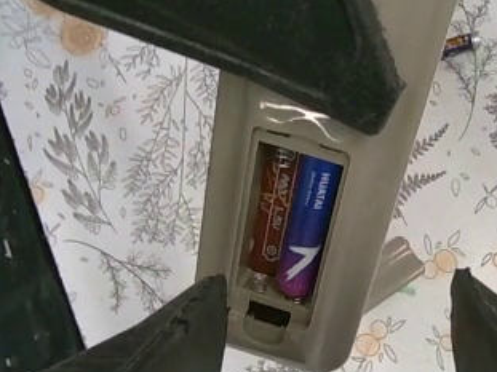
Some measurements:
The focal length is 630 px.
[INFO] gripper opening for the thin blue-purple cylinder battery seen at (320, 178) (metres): 0.01
